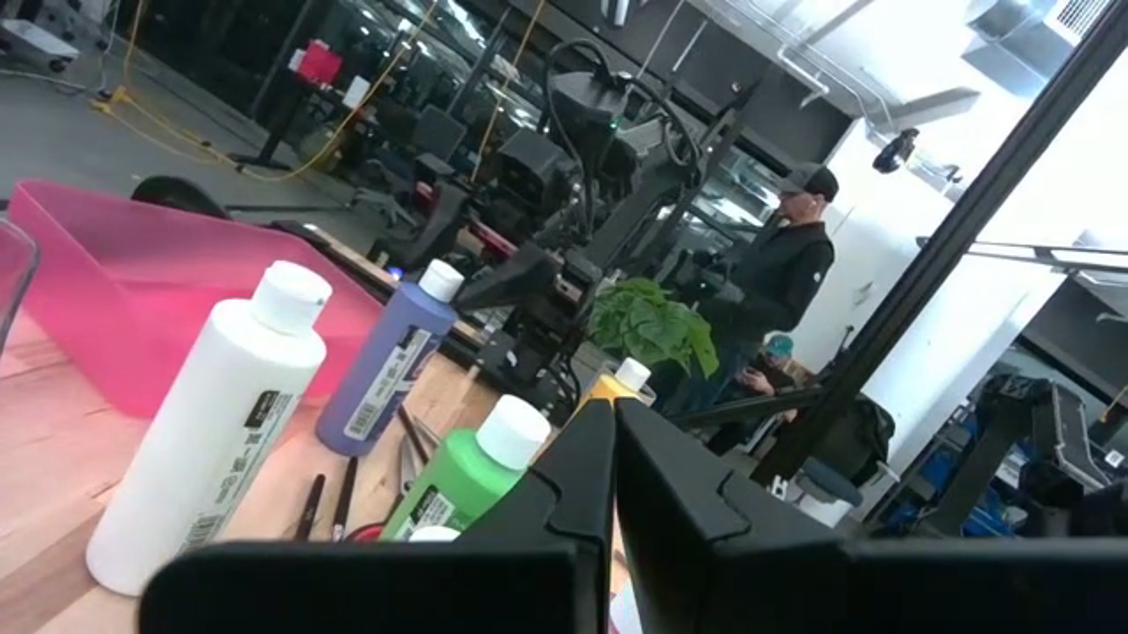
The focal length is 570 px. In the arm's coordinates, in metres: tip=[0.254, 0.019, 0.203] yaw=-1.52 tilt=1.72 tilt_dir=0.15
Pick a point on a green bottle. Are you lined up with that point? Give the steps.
Green bottle: pixel (476, 467)
Going straight down, the gripper lands: below the picture
Gap right in the picture ≈ -0.006 m
Gap up in the picture ≈ 0.128 m
Picture right, in the arm's axes = (cos(yaw), sin(yaw)) = (cos(-1.52), sin(-1.52)) = (0.051, -0.999)
Picture up, in the arm's axes = (-sin(yaw), cos(yaw)) = (0.999, 0.051)
Move = gap right × picture right + gap up × picture up = -0.006 × (0.051, -0.999) + 0.128 × (0.999, 0.051) = (0.128, 0.013) m
New position = tip + move = (0.254, 0.019) + (0.128, 0.013) = (0.382, 0.032) m
Length of the move = √(0.128² + 0.013²) = 0.129 m
Lined up (within 0.02 m)? 0.129 ≥ 0.02, so no
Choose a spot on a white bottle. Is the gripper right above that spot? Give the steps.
White bottle: pixel (256, 354)
Going straight down, the gripper lands: below the picture
Gap right in the picture ≈ -0.108 m
Gap up in the picture ≈ 0.121 m
Picture right, in the arm's axes = (cos(yaw), sin(yaw)) = (cos(-1.52), sin(-1.52)) = (0.051, -0.999)
Picture up, in the arm's axes = (-sin(yaw), cos(yaw)) = (0.999, 0.051)
Move = gap right × picture right + gap up × picture up = -0.108 × (0.051, -0.999) + 0.121 × (0.999, 0.051) = (0.115, 0.114) m
New position = tip + move = (0.254, 0.019) + (0.115, 0.114) = (0.369, 0.133) m
Length of the move = √(0.115² + 0.114²) = 0.162 m
Lined up (within 0.02 m)? 0.162 ≥ 0.02, so no
